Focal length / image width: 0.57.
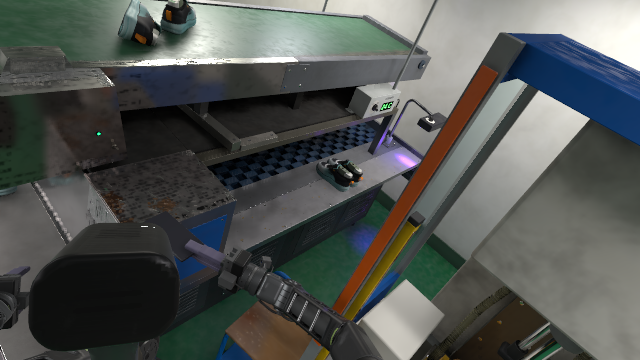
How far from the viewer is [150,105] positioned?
113.8 centimetres

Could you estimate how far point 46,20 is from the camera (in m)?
1.080

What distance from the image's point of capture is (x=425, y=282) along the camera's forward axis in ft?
8.934

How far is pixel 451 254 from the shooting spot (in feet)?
9.648

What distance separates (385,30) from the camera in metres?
2.268

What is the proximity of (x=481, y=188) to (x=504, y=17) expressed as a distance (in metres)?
1.127

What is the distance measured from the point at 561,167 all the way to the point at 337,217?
6.180 ft

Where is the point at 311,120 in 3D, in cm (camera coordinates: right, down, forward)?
(-3.9, -27.1, 167.5)

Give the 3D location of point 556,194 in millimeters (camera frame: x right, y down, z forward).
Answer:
(401, 25, 624)

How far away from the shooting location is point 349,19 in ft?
7.375

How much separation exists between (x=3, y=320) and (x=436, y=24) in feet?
8.780

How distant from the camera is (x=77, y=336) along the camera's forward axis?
8.57 inches

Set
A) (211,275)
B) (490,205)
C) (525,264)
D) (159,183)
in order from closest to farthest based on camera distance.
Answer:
1. (525,264)
2. (159,183)
3. (211,275)
4. (490,205)

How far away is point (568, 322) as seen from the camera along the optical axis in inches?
26.31

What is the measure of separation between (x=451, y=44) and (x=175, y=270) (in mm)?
2666

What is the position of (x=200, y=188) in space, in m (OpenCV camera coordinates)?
(-0.360, 0.026, 1.110)

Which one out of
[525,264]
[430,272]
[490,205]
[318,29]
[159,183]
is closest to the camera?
[525,264]

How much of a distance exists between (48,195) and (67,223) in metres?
0.163

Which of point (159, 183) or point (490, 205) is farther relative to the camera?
point (490, 205)

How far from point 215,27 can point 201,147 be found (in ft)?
1.716

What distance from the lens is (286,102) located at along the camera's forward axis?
1.730m

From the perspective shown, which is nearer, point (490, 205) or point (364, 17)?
point (364, 17)
